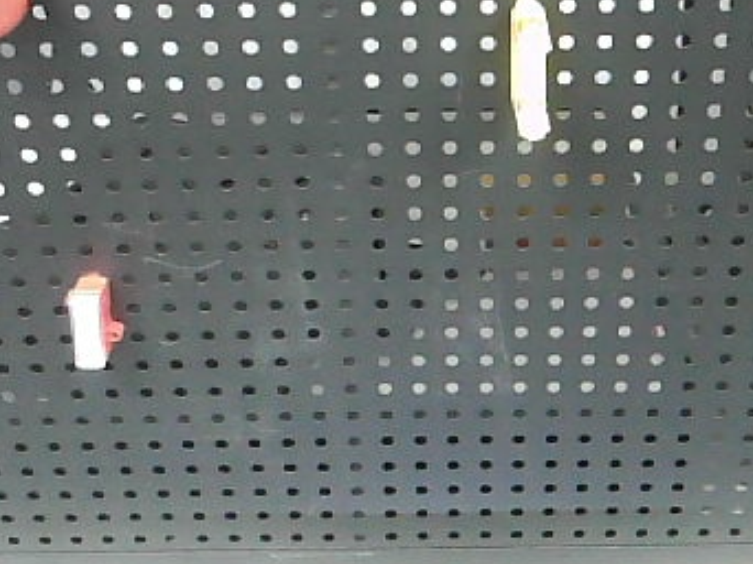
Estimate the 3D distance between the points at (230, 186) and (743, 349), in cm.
24.4
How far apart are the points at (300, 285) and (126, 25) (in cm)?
13.7
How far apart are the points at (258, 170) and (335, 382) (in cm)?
11.5
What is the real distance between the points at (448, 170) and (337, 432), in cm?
15.1
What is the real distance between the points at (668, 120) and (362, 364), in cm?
18.2
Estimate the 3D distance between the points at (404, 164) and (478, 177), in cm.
3.2
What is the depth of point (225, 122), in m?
0.45
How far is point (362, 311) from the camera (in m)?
0.49
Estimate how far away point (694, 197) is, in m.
0.47
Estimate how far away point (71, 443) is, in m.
0.52
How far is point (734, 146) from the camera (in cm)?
45.6
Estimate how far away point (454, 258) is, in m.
0.48
